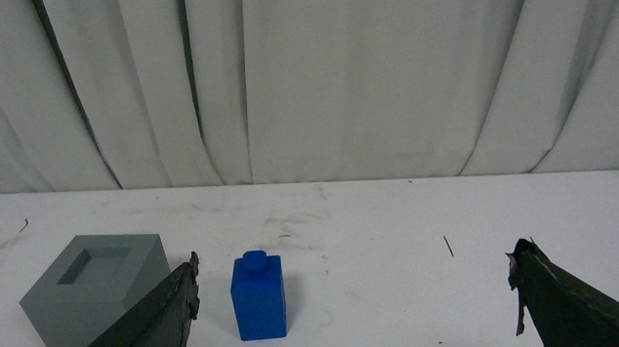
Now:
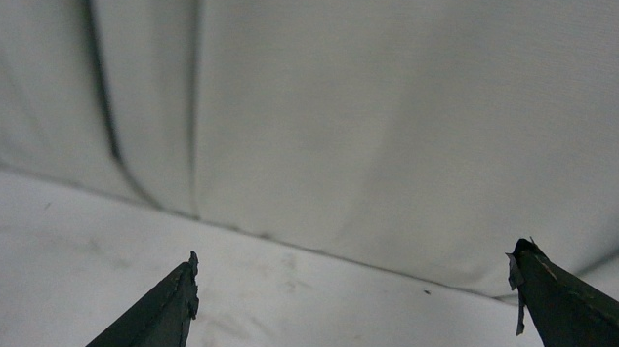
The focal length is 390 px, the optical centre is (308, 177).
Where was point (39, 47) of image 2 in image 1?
[168, 72]
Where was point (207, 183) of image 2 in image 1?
[257, 140]
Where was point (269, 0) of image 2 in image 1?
[275, 14]
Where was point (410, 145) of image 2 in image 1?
[358, 69]
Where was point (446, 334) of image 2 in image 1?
[428, 196]
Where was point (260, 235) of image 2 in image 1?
[294, 181]
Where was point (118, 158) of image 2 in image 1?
[203, 139]
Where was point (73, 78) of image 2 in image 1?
[184, 85]
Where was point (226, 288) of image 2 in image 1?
[284, 206]
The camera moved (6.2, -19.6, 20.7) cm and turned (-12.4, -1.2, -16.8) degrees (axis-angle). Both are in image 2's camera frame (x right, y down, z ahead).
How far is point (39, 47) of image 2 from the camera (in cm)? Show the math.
Same point in image 1: (168, 72)
Lens distortion: small
With the camera's turn undone = (168, 72) rotated by (12.4, 1.2, 16.8) degrees = (216, -63)
Shift in x = 216 - 39 = 177 px
Pixels from centre = 216 - 308 = -92 px
Depth = (focal length × move right - pixels from centre × move ahead) / shift = (390 × 6.2 - (-92) × 20.7) / 177 = (2418 - (-1904.4)) / 177 = 4322.4 / 177 = 24.4 cm
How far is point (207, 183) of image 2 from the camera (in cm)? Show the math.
Same point in image 1: (257, 140)
Lens distortion: small
With the camera's turn undone = (257, 140) rotated by (12.4, 1.2, 16.8) degrees = (289, 40)
Shift in y = 40 - 183 = -143 px
Pixels from centre = 40 - 177 = -137 px
Depth = (focal length × move down - pixels from centre × move ahead) / shift = (390 × (-19.6) - (-137) × 20.7) / (-143) = (-7644 - (-2835.9)) / (-143) = -4808.1 / (-143) = 33.6 cm
